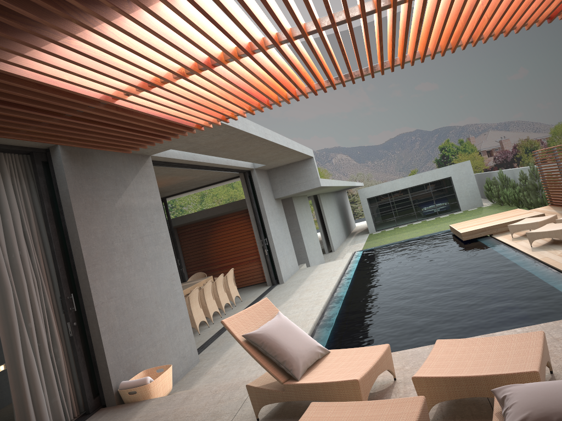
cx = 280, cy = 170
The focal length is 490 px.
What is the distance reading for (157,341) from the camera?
6393 millimetres

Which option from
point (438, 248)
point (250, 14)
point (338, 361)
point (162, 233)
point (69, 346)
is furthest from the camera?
point (438, 248)

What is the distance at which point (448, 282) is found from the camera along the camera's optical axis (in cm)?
832

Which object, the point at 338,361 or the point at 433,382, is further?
the point at 338,361

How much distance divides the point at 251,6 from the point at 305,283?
10.1 m

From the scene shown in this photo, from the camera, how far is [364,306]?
8.21m

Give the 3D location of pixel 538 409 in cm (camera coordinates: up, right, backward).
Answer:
(-106, 113, -213)

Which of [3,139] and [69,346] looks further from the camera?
[69,346]

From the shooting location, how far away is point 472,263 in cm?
933

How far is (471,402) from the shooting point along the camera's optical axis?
3286mm

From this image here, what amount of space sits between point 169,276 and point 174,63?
14.3ft

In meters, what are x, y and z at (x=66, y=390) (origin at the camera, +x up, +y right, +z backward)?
(-2.34, -2.26, -5.12)

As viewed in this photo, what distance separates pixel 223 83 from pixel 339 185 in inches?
627

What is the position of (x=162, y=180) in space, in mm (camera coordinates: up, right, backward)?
(-231, -2669, -10943)

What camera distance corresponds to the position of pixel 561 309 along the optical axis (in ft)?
18.1

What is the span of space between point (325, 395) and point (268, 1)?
277cm

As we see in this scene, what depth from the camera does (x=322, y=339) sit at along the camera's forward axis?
6860 millimetres

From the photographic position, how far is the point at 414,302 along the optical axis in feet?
24.9

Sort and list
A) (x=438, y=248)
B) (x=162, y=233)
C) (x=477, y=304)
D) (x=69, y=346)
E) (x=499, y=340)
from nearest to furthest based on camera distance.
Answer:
(x=499, y=340) < (x=69, y=346) < (x=477, y=304) < (x=162, y=233) < (x=438, y=248)

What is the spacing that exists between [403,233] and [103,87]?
73.0ft

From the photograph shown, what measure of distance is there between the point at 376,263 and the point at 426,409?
980cm

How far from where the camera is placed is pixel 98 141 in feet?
17.2

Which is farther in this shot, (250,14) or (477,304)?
(477,304)
